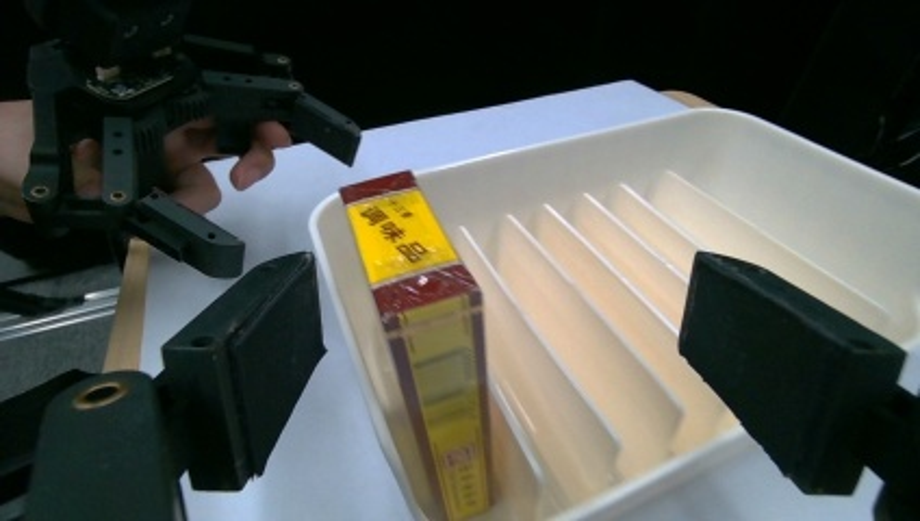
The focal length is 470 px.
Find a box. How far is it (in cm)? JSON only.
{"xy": [419, 315], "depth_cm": 10.5}
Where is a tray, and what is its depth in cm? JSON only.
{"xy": [758, 185], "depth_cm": 24.7}
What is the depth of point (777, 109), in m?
1.20
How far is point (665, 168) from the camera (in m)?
0.27
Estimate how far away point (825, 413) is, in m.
0.07
